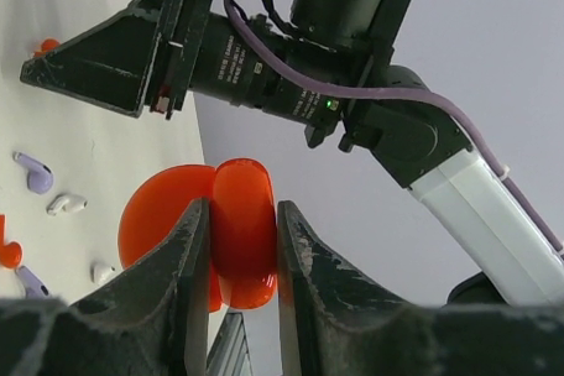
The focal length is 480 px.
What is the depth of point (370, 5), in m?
0.307
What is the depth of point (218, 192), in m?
0.143
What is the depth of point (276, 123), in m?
0.821
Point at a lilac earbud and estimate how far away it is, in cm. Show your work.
Position in the image: (38, 177)
Edges: (27, 155), (45, 192)
Span in the image = √((45 − 27)² + (192 − 155)²) = 41 px
Actual span ≈ 2.7 cm
Depth = focal length × actual span ÷ span in the image = 480 × 2.7 ÷ 41 = 31.6 cm
